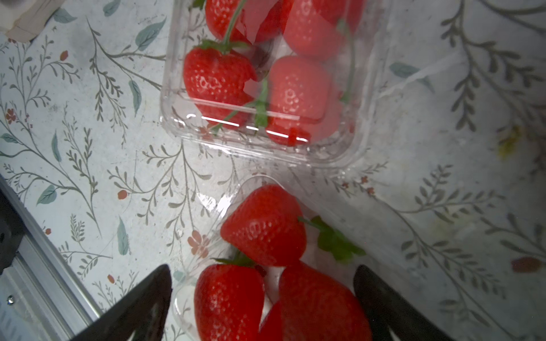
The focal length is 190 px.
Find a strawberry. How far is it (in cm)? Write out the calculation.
Position in the image: (228, 297)
Endpoints: (194, 302), (263, 302)
Size in pixels = 263 - 194 = 69 px
Real size: about 3.6 cm
Distance = focal length * real size / size in pixels = 190 * 3.6 / 69 = 9.9 cm
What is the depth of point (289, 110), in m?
0.081
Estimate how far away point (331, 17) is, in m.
0.080
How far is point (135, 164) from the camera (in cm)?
15.2
